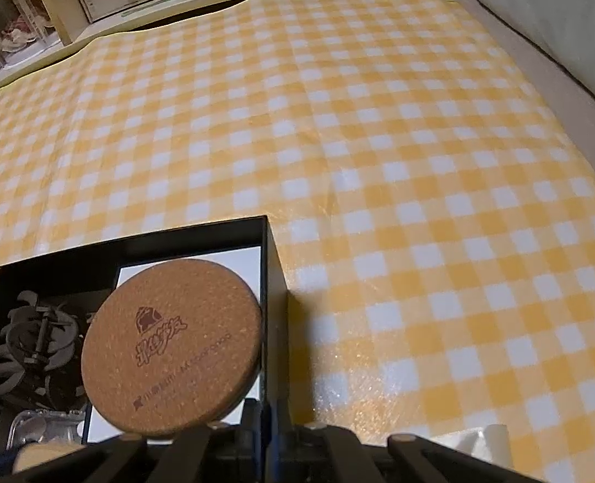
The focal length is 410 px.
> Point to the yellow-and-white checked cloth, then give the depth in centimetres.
(370, 156), 32 centimeters
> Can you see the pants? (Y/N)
N
